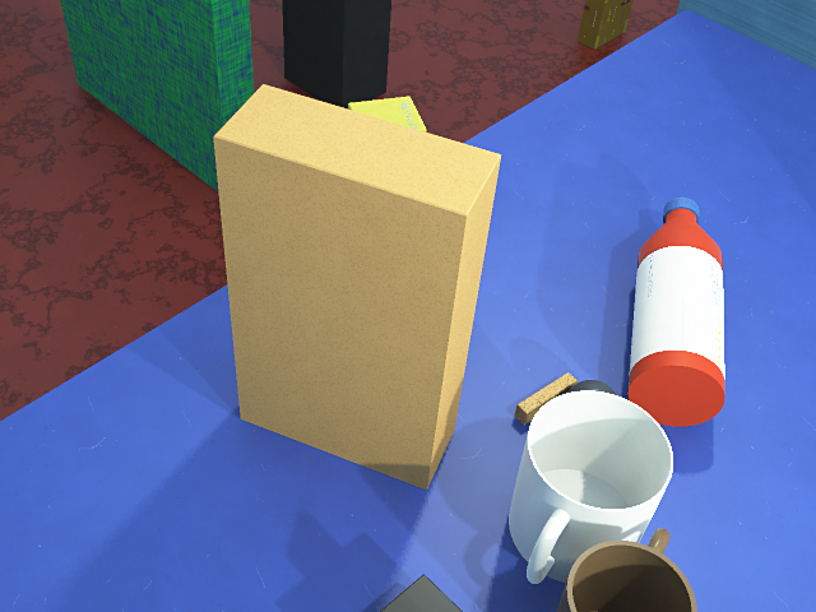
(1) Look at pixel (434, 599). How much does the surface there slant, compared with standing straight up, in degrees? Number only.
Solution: 90
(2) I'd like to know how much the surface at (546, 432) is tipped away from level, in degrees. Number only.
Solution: 90
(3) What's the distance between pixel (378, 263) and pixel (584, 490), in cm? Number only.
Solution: 25
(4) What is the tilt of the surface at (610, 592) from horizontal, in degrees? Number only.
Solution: 88
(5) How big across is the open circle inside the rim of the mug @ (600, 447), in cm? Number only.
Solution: 9
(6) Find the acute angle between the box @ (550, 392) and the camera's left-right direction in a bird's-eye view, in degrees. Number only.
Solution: 38
